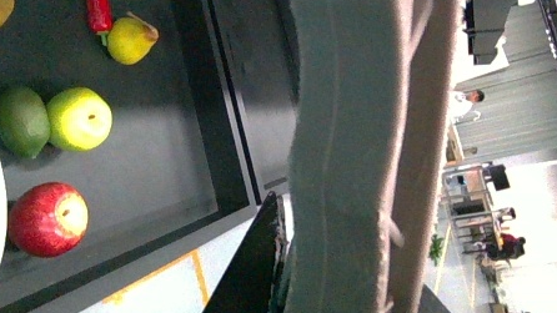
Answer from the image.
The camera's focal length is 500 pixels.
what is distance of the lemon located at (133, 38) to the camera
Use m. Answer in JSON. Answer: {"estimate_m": 0.745}
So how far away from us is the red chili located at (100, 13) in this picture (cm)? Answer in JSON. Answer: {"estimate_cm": 73.5}
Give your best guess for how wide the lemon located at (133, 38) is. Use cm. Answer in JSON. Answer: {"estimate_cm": 6.2}
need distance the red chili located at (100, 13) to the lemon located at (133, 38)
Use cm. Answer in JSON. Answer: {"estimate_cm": 5.9}
